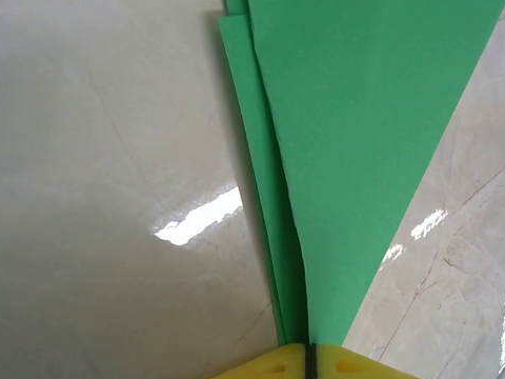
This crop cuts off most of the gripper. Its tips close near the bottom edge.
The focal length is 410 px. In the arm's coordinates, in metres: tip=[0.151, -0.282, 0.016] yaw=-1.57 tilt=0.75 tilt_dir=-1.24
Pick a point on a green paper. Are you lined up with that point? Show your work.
Green paper: at (370, 43)
Where the gripper would land if lowered straight down: (302, 361)
Error right in the picture ≈ 0.014 m
Error up in the picture ≈ 0.070 m
Picture right, in the arm's axes = (cos(yaw), sin(yaw)) = (cos(-1.57), sin(-1.57)) = (0.001, -1.000)
Picture up, in the arm's axes = (-sin(yaw), cos(yaw)) = (1.000, 0.001)
Move = error right × picture right + error up × picture up = 0.014 × (0.001, -1.000) + 0.070 × (1.000, 0.001) = (0.070, -0.014) m
Target = tip + move = (0.151, -0.282) + (0.070, -0.014) = (0.221, -0.296) m
Distance to move = √(0.070² + (-0.014)²) = 0.071 m
Lined up (within 0.02 m)? 0.071 ≥ 0.02, so no
